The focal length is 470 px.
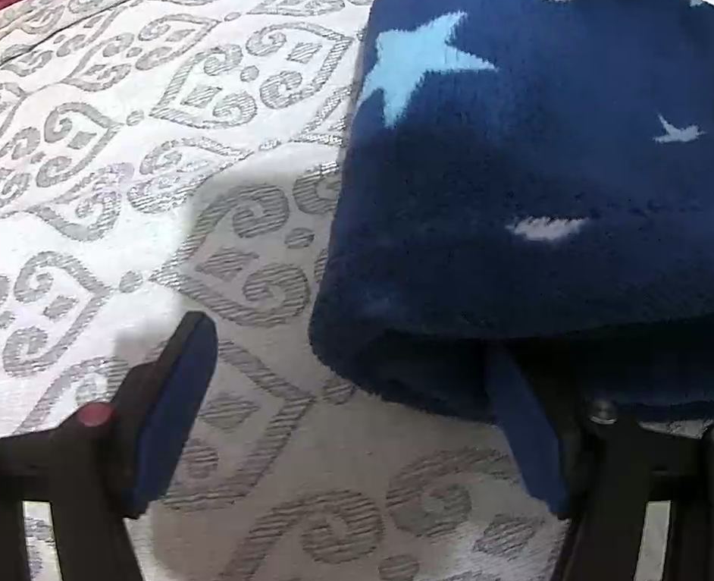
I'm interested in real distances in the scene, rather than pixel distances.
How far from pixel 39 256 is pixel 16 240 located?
2.4 centimetres

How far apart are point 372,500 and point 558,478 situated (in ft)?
0.260

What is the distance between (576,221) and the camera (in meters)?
0.085

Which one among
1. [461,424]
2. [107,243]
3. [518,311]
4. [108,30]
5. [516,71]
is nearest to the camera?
[518,311]

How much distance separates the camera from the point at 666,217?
0.078m

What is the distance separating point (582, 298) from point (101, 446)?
0.301 ft

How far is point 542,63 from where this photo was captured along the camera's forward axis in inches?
4.44

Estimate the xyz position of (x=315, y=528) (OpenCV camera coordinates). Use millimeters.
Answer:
(-12, 75, 132)

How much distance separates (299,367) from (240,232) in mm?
63

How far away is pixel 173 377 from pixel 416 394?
59mm

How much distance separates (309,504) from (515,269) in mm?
98

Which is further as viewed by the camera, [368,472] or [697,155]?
[368,472]

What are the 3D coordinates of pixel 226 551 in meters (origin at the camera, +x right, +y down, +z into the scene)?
(-0.040, 0.086, 0.129)

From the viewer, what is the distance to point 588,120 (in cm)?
10.4

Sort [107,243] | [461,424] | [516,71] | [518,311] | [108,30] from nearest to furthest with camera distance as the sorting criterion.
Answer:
1. [518,311]
2. [516,71]
3. [461,424]
4. [107,243]
5. [108,30]

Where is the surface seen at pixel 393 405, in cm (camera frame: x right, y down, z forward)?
(1.2, 3.8, 14.9)

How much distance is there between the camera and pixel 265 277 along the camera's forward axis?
0.174m

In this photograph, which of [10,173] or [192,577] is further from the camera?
[10,173]

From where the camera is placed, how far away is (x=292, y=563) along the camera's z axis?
0.127 meters

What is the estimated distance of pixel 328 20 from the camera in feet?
0.802

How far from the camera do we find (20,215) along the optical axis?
0.198 m

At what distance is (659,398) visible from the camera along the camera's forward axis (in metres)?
0.098
